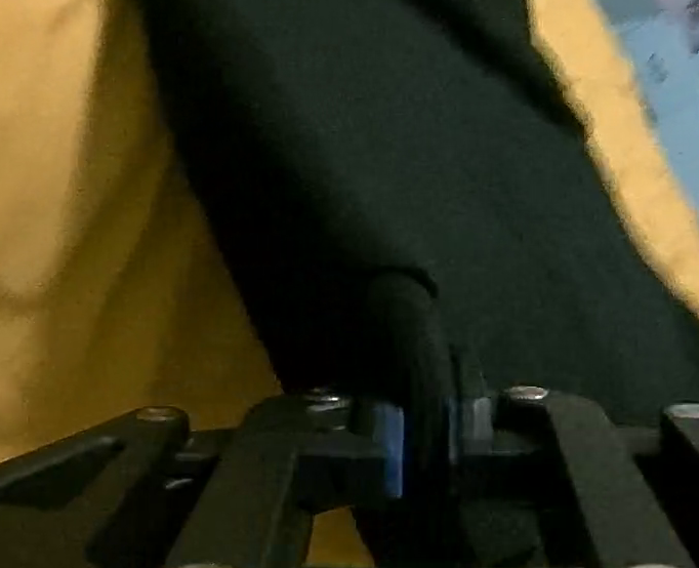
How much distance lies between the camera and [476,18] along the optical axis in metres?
0.532

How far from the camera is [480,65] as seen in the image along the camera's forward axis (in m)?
0.551

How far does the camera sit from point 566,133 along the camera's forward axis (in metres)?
0.624

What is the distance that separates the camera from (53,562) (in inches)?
2.71
